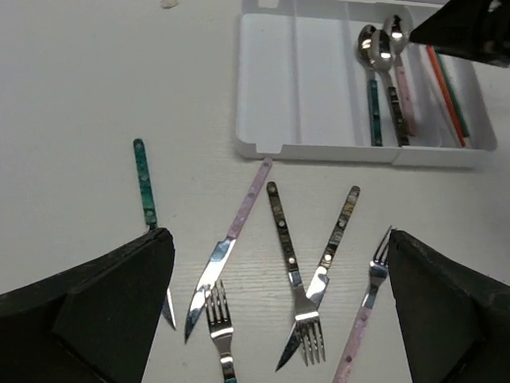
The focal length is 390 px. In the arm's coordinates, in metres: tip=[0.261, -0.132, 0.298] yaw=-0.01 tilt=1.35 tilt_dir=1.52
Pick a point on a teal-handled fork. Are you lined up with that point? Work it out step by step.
Teal-handled fork: pixel (218, 313)
Spot straight below the gripper: (244, 332)
Offset right in the picture: about -0.029 m
Offset up in the picture: about 0.019 m
Picture right, in the arm's axes = (cos(yaw), sin(yaw)) = (cos(-0.01), sin(-0.01)) = (1.000, -0.010)
Picture up, in the arm's axes = (-sin(yaw), cos(yaw)) = (0.010, 1.000)
Move = offset right * picture right + offset up * picture up = -0.029 * (1.000, -0.010) + 0.019 * (0.010, 1.000) = (-0.029, 0.019) m
New position = tip + move = (0.261, -0.132) + (-0.029, 0.019) = (0.232, -0.113) m
Length of the move = sqrt((-0.029)^2 + 0.019^2) = 0.035 m
Lined up (within 0.02 m)? 0.035 >= 0.02, so no
